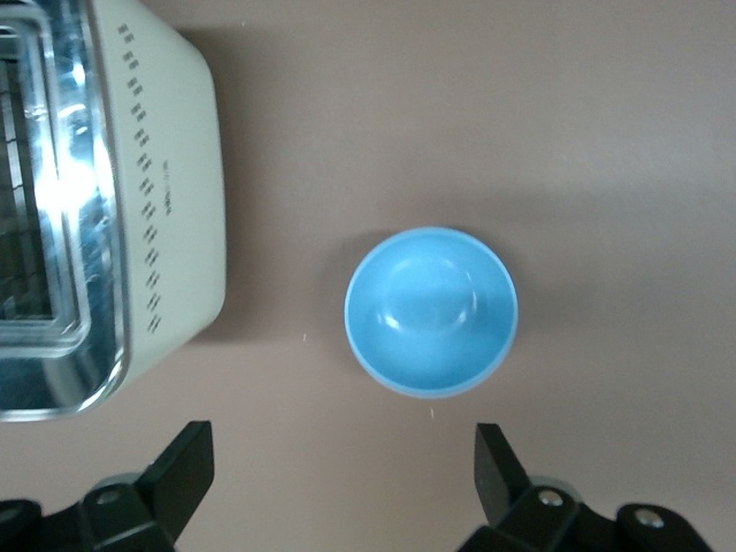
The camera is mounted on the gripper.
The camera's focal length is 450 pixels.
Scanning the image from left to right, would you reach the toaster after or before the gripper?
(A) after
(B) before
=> B
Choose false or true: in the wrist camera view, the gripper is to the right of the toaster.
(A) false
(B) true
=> B
